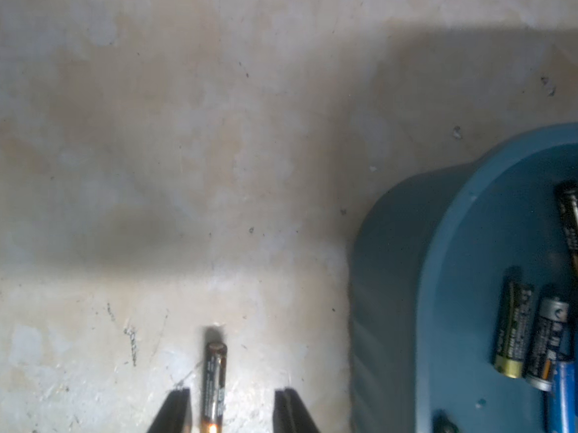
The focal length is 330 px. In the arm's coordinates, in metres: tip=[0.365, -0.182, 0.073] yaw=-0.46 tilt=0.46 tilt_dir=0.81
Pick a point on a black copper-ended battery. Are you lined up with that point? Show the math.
Black copper-ended battery: pixel (214, 369)
Going straight down, the gripper lands at: (223, 332)
Offset right in the image ≈ -0.004 m
Offset up in the image ≈ -0.012 m
Image right, in the arm's axes = (cos(yaw), sin(yaw)) = (cos(-0.46), sin(-0.46)) = (0.896, -0.444)
Image up, in the arm's axes = (-sin(yaw), cos(yaw)) = (0.444, 0.896)
Move = offset right × image right + offset up × image up = -0.004 × (0.896, -0.444) + (-0.012) × (0.444, 0.896) = (-0.009, -0.009) m
Target = tip + move = (0.365, -0.182) + (-0.009, -0.009) = (0.356, -0.191) m
Distance to move = √((-0.009)² + (-0.009)²) = 0.013 m
Lined up (within 0.02 m)? 0.013 < 0.02, so yes
